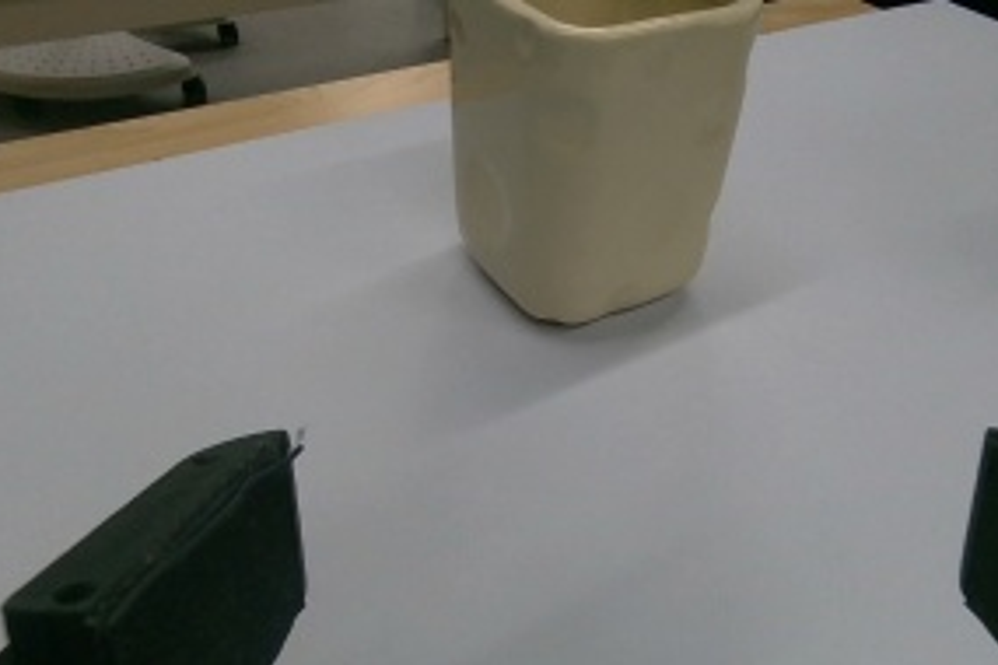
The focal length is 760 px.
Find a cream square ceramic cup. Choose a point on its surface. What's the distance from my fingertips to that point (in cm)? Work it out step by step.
Where the fingertips would meet: at (623, 463), depth ≈ 11.2 cm
Cream square ceramic cup: at (597, 82), depth ≈ 21.2 cm
Ahead = object depth − fingertip depth = 21.2 − 11.2 = 10.0 cm
Right of the fingertips ≈ 0.2 cm
Down from the fingertips ≈ -10.1 cm
Distance = √(ahead² + right² + down²) = √(10.0² + 0.2² + (-10.1)²) = 14.2 cm
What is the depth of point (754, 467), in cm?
24.1
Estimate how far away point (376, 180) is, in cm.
35.3
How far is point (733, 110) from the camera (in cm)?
24.6
